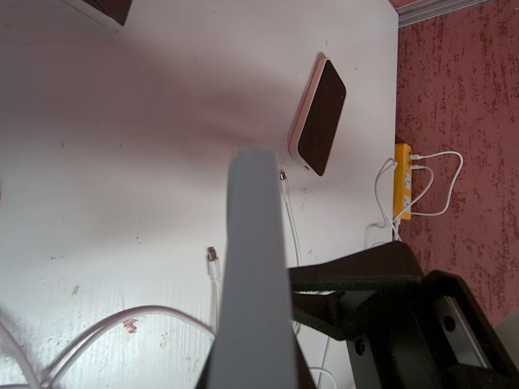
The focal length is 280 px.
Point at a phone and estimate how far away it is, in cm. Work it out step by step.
Position in the image: (316, 122)
Edges: (304, 167), (333, 65)
Size in pixels = √((333 − 304)² + (167 − 65)²) = 106 px
Physical size ≈ 15.0 cm
Depth = focal length × physical size ÷ size in pixels = 280 × 15.0 ÷ 106 = 39.6 cm
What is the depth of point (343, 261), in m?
0.128
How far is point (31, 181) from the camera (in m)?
0.165
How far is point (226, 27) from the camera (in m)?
0.271
